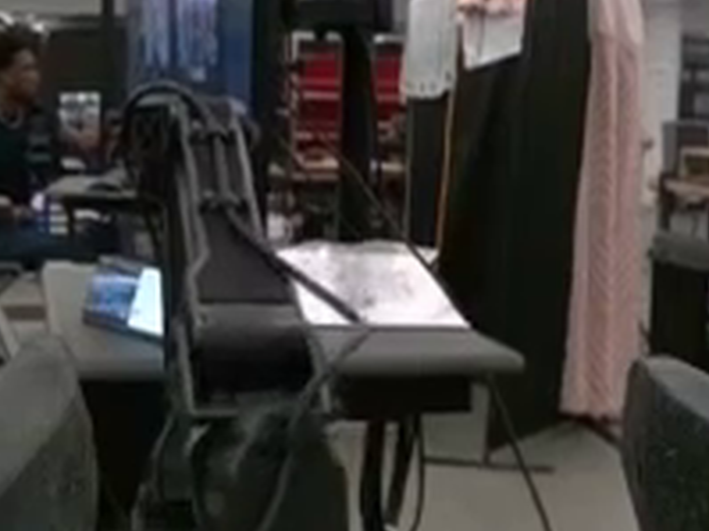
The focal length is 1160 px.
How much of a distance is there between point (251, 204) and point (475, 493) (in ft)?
9.03

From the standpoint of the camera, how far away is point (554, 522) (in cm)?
314.4

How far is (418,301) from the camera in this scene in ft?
4.15

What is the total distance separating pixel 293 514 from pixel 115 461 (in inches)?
20.87

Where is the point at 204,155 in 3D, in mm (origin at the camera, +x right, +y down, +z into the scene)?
(-91, -67, 691)

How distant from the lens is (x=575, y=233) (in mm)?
3629

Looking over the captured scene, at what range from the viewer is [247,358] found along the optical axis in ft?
1.92

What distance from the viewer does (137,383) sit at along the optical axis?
1.01 metres

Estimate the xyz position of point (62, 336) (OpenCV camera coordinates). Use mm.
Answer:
(-286, 69, 1116)

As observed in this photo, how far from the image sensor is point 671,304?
4768mm

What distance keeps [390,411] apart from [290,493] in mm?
591

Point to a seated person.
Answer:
(1, 122)

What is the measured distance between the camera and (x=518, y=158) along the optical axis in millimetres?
3482

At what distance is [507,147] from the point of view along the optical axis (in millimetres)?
3473
